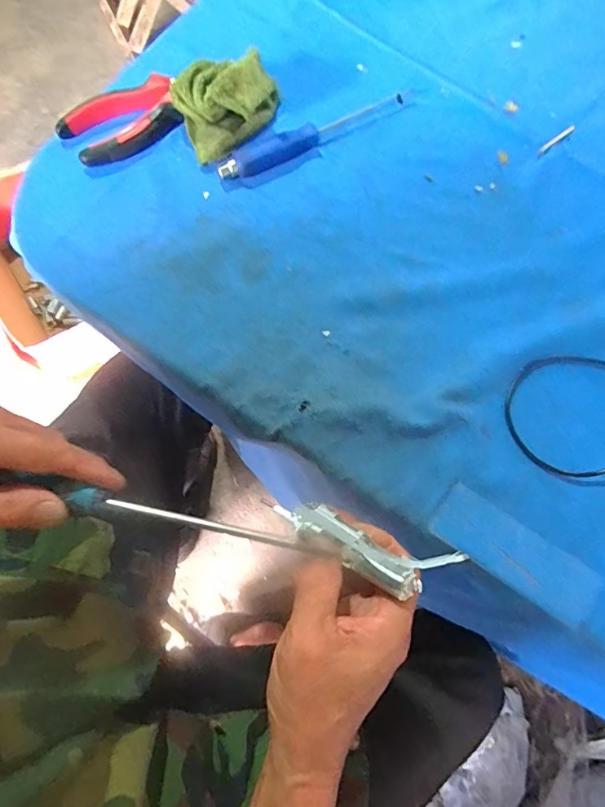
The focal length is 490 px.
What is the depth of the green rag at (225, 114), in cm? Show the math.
Opposite edges: (184, 124), (275, 83)
Real size across the view ≈ 8.4 cm
Size in pixels = √((275 − 184)² + (124 − 83)²) = 100 px
Depth = focal length × real size ÷ size in pixels = 490 × 8.4 ÷ 100 = 41.2 cm
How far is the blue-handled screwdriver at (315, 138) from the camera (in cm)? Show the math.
Opposite edges: (222, 180), (397, 93)
Real size across the view ≈ 16.9 cm
Size in pixels = √((397 − 222)² + (180 − 93)²) = 195 px
Depth = focal length × real size ÷ size in pixels = 490 × 16.9 ÷ 195 = 42.5 cm
